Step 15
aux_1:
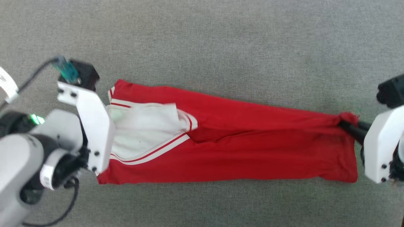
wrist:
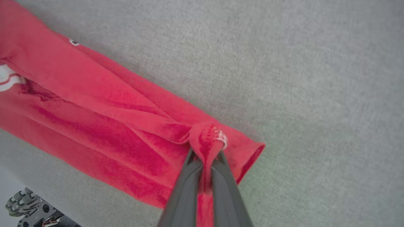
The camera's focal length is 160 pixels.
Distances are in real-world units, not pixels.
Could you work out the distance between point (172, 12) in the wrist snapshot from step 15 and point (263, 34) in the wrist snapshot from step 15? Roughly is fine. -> It's about 10 centimeters.
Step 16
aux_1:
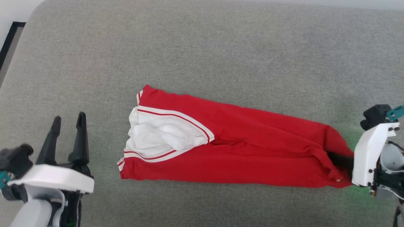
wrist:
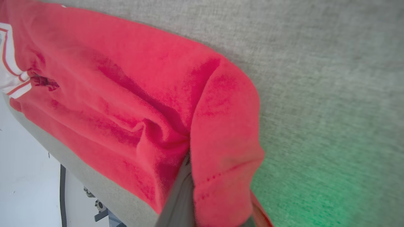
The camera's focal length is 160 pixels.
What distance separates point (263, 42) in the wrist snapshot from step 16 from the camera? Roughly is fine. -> Its depth is about 8 centimeters.
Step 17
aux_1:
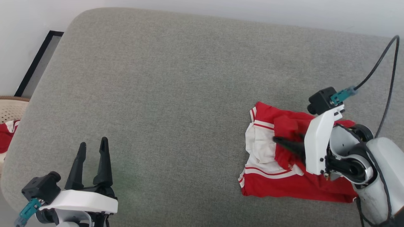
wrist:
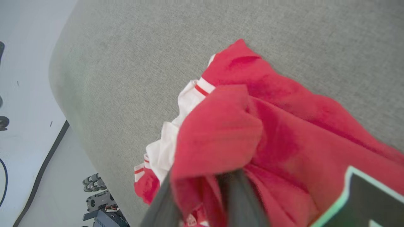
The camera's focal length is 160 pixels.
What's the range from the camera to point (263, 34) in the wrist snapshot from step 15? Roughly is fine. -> Depth: 16 centimeters.
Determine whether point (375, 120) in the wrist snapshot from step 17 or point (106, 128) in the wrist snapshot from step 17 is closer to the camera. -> Point (375, 120) in the wrist snapshot from step 17 sits closer.
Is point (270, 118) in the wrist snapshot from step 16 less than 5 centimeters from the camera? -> nope
